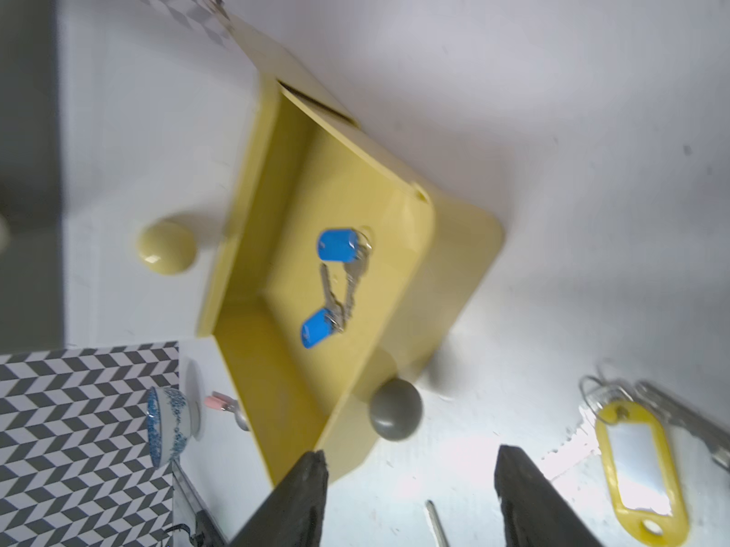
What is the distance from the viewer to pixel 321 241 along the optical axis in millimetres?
231

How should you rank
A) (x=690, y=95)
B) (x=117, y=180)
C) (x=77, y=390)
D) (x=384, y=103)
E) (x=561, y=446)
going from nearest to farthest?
(x=690, y=95), (x=561, y=446), (x=117, y=180), (x=384, y=103), (x=77, y=390)

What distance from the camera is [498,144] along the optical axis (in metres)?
0.143

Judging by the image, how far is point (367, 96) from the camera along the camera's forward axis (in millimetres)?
202

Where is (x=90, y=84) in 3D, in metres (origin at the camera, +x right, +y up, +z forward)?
(-0.108, 0.070, 0.127)

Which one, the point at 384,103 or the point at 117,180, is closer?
the point at 117,180

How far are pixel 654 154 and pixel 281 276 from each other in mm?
246

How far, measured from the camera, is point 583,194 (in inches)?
4.68

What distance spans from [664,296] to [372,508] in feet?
0.652

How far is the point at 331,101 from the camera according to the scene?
204 millimetres

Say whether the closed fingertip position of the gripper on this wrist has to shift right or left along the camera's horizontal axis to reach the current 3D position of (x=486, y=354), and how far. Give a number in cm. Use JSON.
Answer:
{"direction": "right", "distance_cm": 5.0}

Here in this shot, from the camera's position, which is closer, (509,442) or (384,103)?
(509,442)

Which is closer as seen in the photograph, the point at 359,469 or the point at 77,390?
the point at 359,469

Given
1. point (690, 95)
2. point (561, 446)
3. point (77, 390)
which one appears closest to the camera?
point (690, 95)

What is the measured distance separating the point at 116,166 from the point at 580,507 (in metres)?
0.242

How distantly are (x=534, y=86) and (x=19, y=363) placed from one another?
743 millimetres

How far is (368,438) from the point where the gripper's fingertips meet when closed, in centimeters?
9.8

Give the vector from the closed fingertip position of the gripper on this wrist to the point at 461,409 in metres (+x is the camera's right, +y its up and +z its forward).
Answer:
(0.041, -0.012, 0.062)

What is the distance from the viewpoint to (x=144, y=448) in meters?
0.624

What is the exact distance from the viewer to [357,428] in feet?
0.524

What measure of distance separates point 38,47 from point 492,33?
18.2 centimetres

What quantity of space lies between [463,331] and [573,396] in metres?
0.052

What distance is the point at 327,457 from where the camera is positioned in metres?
0.157

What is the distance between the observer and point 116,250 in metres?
0.167

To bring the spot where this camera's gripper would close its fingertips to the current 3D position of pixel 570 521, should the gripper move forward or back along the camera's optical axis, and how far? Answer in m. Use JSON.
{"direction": "back", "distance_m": 0.034}

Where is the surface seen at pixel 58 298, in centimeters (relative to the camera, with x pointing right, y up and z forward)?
(-16.1, -1.3, 16.7)

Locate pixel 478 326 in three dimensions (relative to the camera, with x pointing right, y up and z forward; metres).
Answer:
(0.056, -0.024, 0.148)
